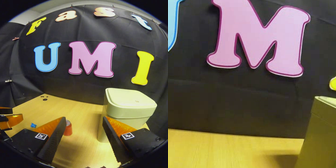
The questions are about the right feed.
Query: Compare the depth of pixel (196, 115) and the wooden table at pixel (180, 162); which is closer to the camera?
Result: The wooden table at pixel (180, 162).
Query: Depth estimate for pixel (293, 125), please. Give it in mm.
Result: Approximately 730 mm.
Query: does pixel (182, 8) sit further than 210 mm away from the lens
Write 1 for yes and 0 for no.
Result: 1
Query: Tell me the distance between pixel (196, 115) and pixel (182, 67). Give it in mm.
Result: Approximately 219 mm.
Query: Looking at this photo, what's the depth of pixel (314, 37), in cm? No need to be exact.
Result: Approximately 65 cm.
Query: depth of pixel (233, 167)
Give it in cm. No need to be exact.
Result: Approximately 48 cm.
